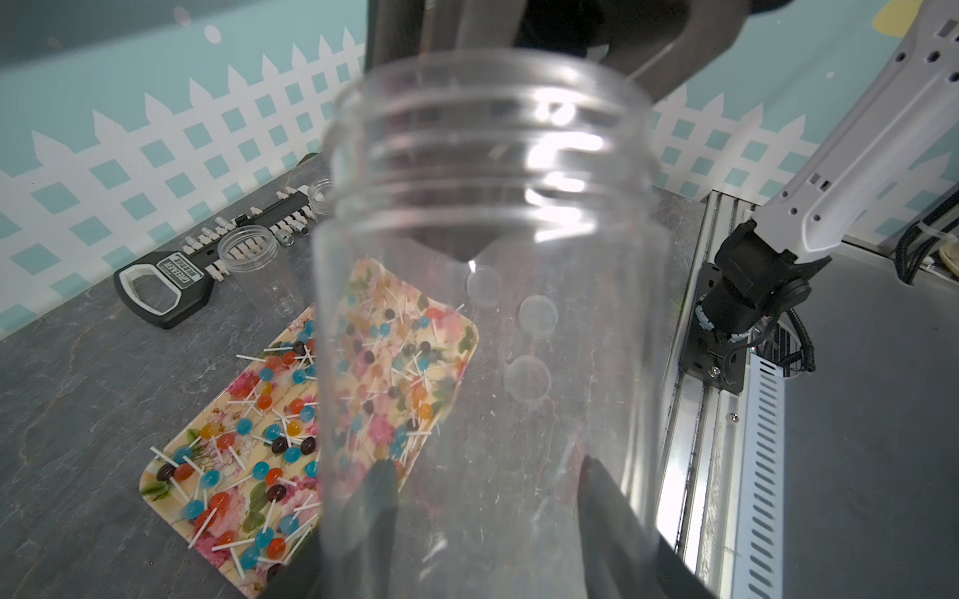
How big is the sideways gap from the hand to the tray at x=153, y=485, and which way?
11.8 inches to the left.

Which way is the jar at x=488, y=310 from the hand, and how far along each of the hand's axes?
Roughly 0.0 inches to the right, 2.4 inches up and 0.5 inches back.

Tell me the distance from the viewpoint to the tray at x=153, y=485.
That's 11.9 inches.

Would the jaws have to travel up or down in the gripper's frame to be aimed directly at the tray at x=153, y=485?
For pointing at the tray at x=153, y=485, the required vertical shift in the gripper's frame is down.

